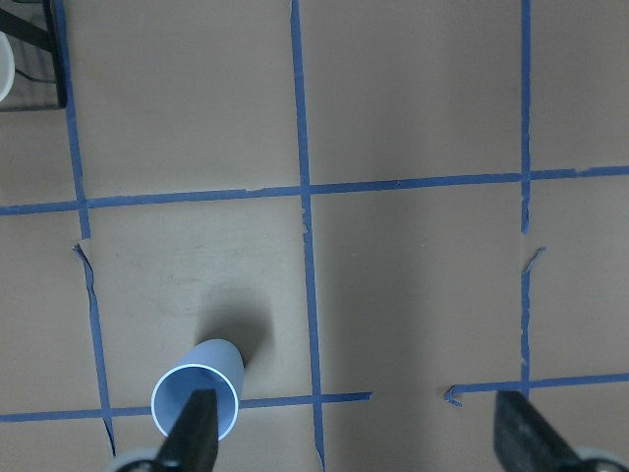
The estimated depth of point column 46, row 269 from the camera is 497 millimetres.
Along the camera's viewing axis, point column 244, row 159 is 487 millimetres out.
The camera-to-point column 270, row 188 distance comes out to 491 millimetres.
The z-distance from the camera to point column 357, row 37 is 474 millimetres.
